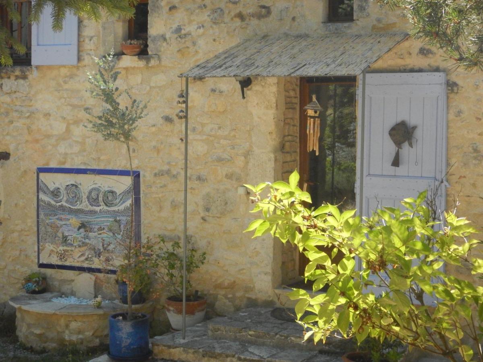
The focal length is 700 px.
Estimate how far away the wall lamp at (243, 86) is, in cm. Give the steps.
Edge pixels: (236, 76), (244, 99)
Actual span ≈ 22.9 cm
Apparent span = sqrt((244 - 236)^2 + (99 - 76)^2) = 24 px
Depth = focal length * actual span / apparent span = 700 * 22.9 / 24 = 667.9 cm
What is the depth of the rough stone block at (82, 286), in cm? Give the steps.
Edge pixels: (84, 272), (84, 298)
Actual span ≈ 28.0 cm
Apparent span = 298 - 272 = 26 px
Depth = focal length * actual span / apparent span = 700 * 28.0 / 26 = 753.8 cm
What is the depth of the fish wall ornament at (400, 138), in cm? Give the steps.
Edge pixels: (404, 120), (395, 167)
Actual span ≈ 39.4 cm
Apparent span = sqrt((404 - 395)^2 + (167 - 120)^2) = 48 px
Depth = focal length * actual span / apparent span = 700 * 39.4 / 48 = 574.6 cm
